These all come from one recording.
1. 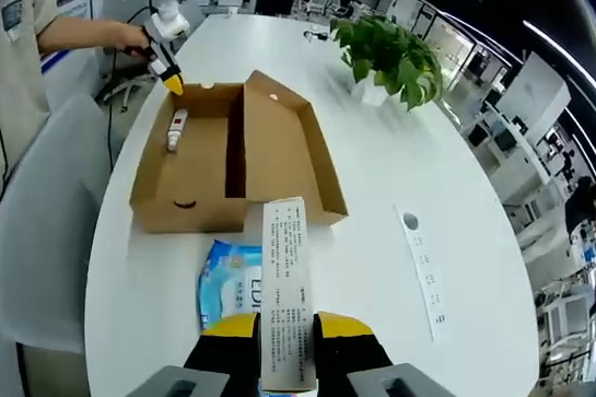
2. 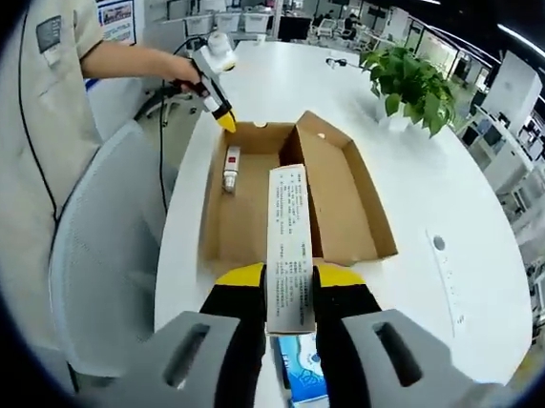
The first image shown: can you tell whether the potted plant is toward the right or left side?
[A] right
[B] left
[A]

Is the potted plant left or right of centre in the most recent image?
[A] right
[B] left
[A]

